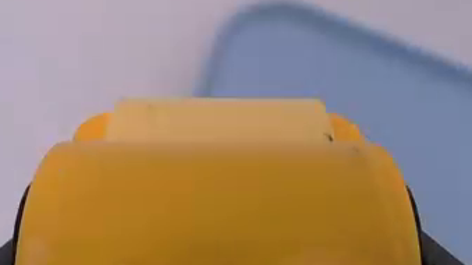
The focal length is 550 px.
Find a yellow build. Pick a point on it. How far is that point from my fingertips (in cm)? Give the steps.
Where the fingertips would meet: pixel (220, 264), depth ≈ 9.5 cm
Yellow build: pixel (212, 244), depth ≈ 6.8 cm
Forward = object depth − fingertip depth = 6.8 − 9.5 = -2.7 cm
Right of the fingertips ≈ -0.1 cm
Down from the fingertips ≈ -1.2 cm
Total distance = √(forward² + right² + down²) = √((-2.7)² + (-0.1)² + (-1.2)²) = 3.0 cm
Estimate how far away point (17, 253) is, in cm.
7.1
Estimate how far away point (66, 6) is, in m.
0.241
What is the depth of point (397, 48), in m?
0.260
